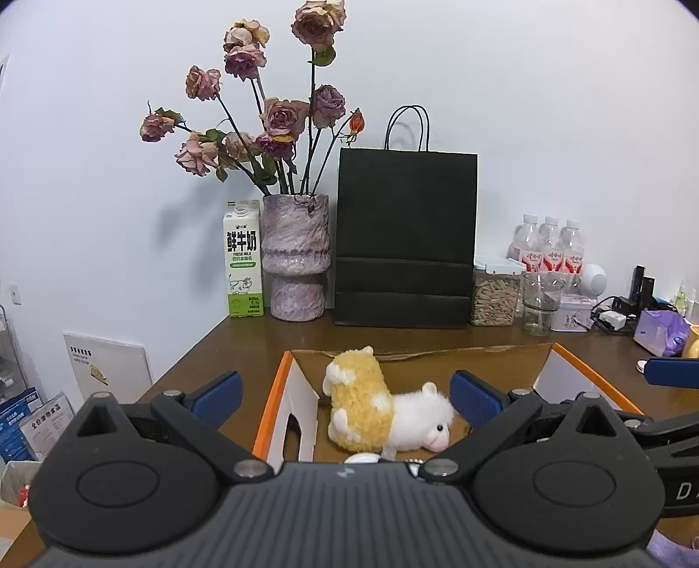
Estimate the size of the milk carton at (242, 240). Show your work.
Actual size ≈ 23.4 cm
Edge pixels: (241, 200), (245, 315)
Apparent size = √((245 - 241)² + (315 - 200)²) = 115 px
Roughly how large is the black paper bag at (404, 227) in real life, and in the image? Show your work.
Actual size ≈ 32.4 cm
Edge pixels: (401, 327), (408, 151)
Apparent size = √((408 - 401)² + (327 - 151)²) = 176 px
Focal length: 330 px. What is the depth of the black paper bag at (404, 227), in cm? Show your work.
Depth = focal length × actual size / apparent size = 330 × 32.4 / 176 = 60.8 cm
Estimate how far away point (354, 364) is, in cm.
30.5
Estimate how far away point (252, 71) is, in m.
0.398
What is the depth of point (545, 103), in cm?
56.3
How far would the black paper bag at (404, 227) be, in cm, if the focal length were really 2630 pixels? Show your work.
Depth = focal length × actual size / apparent size = 2630 × 32.4 / 176 = 484.2 cm
